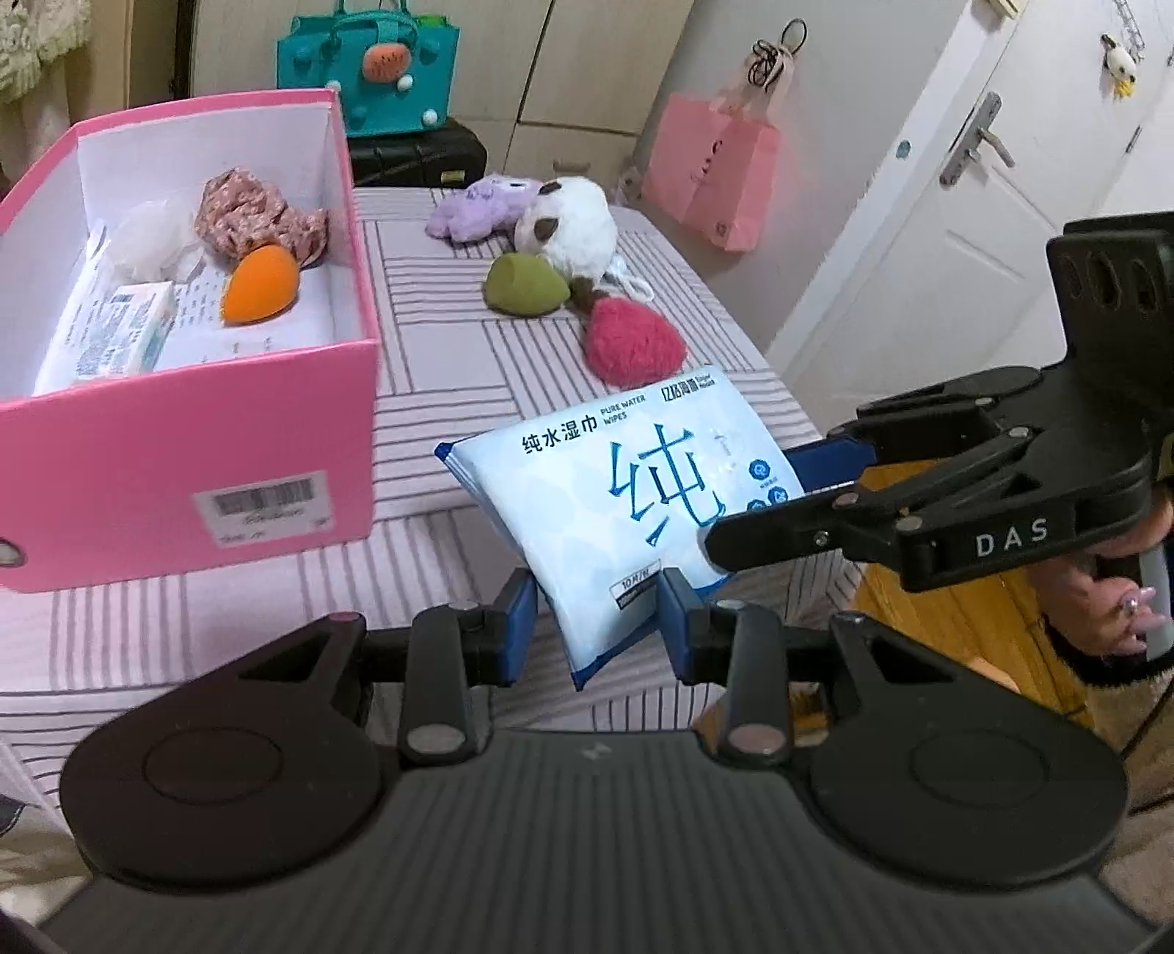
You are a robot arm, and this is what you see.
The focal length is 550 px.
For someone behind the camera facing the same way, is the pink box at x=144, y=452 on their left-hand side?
yes

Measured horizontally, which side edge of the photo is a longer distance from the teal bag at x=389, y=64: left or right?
right

